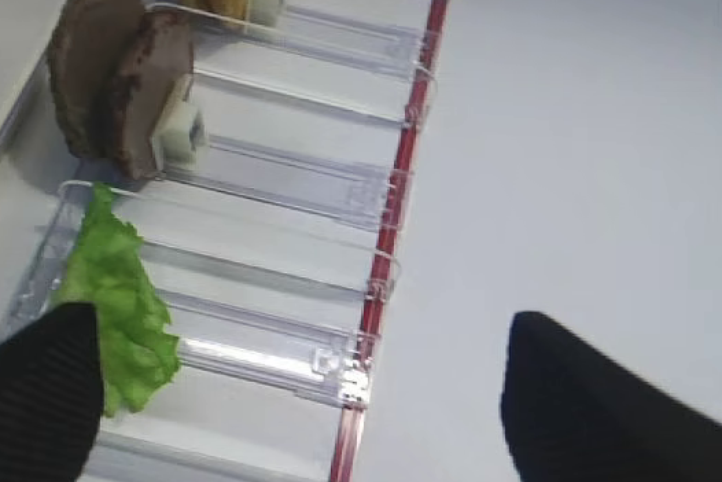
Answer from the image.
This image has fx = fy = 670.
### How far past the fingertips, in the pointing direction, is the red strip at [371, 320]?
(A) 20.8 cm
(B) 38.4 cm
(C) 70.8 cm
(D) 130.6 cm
A

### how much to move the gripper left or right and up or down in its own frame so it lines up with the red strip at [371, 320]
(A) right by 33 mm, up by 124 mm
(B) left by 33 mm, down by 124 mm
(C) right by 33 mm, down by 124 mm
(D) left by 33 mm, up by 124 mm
C

